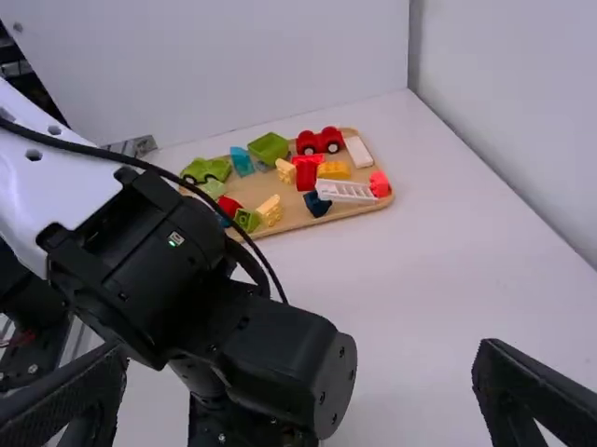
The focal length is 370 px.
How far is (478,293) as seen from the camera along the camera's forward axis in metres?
0.457

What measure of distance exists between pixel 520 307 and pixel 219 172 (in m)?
0.546

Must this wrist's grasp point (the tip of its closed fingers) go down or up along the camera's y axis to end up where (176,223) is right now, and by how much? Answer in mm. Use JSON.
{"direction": "up", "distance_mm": 37}

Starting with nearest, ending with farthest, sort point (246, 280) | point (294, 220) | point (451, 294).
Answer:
point (451, 294), point (246, 280), point (294, 220)

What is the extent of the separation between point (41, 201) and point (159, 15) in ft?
2.254

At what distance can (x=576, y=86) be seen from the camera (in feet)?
1.470

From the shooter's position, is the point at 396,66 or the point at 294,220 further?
the point at 396,66

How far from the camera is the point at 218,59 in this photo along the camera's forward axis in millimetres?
773

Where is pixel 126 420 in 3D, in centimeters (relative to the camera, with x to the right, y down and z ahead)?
(-19.8, 22.0, 41.4)

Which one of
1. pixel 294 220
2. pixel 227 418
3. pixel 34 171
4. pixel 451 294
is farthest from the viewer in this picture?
pixel 294 220

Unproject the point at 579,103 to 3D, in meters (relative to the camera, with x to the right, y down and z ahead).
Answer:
(0.347, -0.154, 0.449)

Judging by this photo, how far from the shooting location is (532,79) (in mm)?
518

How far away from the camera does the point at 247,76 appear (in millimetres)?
808

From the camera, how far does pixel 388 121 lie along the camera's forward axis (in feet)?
2.609

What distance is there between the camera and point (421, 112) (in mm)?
803

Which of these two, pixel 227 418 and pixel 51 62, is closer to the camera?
pixel 227 418

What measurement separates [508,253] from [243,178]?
474 mm

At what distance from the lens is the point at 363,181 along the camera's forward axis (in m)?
0.653

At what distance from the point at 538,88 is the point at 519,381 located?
570 mm

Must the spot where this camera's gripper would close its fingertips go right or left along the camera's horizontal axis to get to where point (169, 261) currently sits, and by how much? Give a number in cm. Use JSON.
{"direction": "left", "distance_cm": 6.5}

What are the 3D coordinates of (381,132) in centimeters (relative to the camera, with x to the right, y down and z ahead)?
(17.1, -20.1, 76.8)

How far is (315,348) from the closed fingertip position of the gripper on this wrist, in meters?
0.081

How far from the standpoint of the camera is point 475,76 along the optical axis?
2.142 ft

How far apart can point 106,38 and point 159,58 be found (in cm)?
10.0

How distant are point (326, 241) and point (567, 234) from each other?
13.49 inches

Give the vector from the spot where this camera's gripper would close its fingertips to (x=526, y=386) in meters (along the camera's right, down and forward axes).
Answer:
(0.045, -0.003, -0.021)

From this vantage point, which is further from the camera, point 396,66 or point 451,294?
point 396,66
